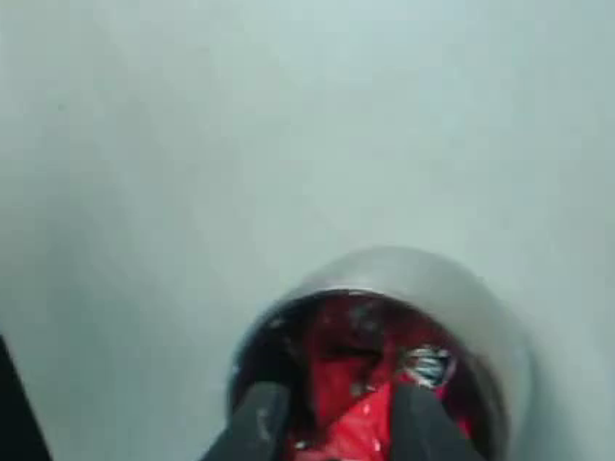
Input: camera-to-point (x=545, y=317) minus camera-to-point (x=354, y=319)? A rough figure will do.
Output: Point (x=545, y=317) is farther by 4 cm.
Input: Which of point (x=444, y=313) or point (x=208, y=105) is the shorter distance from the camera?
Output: Point (x=444, y=313), I think.
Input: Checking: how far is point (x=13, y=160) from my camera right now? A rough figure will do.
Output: Depth: 29 cm.
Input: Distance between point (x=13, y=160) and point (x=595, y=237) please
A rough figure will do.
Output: It's about 22 cm.
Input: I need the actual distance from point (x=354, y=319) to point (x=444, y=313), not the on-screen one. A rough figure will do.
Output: approx 3 cm
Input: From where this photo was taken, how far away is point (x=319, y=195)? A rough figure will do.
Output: Roughly 24 cm.
